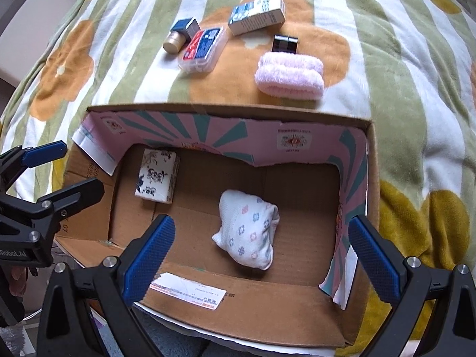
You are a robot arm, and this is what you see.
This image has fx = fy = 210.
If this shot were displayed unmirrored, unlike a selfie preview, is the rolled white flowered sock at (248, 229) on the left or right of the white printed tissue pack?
right
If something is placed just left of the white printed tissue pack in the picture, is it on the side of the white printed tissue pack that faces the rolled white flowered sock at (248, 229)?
no
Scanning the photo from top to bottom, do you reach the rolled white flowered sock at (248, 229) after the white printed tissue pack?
yes
